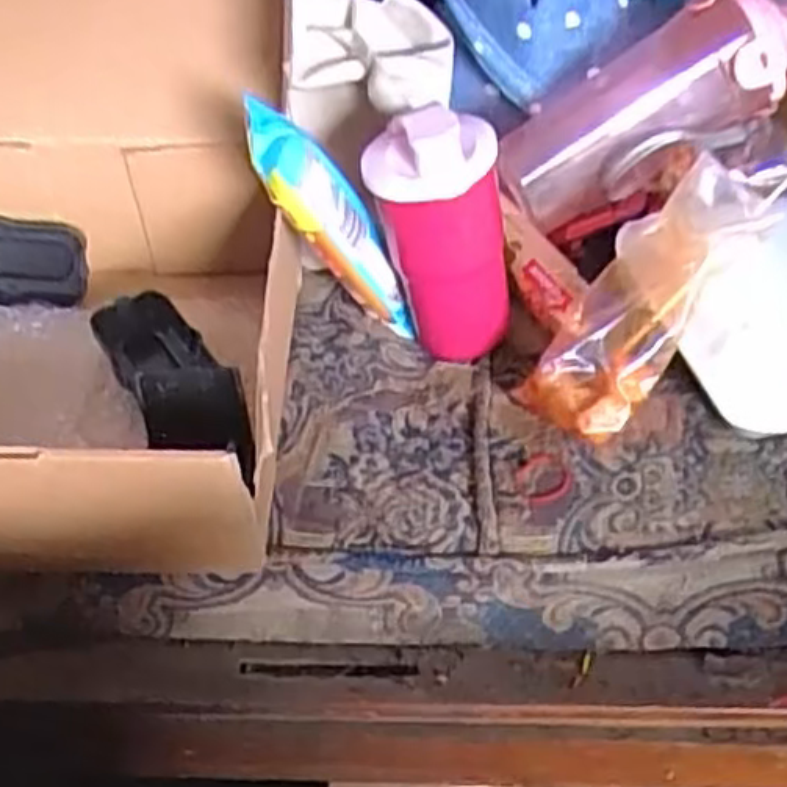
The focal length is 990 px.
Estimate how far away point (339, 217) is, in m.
0.566
